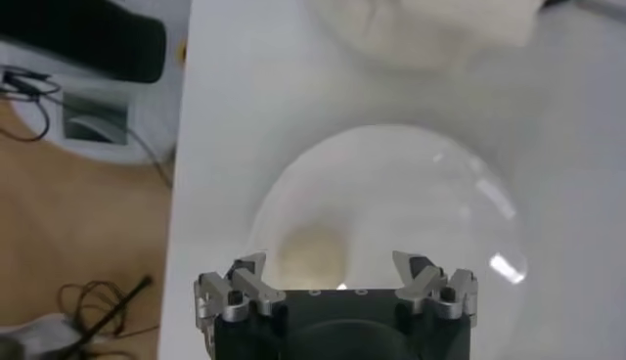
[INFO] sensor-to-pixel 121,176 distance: 106 cm
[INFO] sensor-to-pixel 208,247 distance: 36 cm
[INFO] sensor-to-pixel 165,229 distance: 107 cm
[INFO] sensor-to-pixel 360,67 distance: 37 cm
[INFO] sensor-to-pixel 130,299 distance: 102 cm
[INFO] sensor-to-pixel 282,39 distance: 37 cm
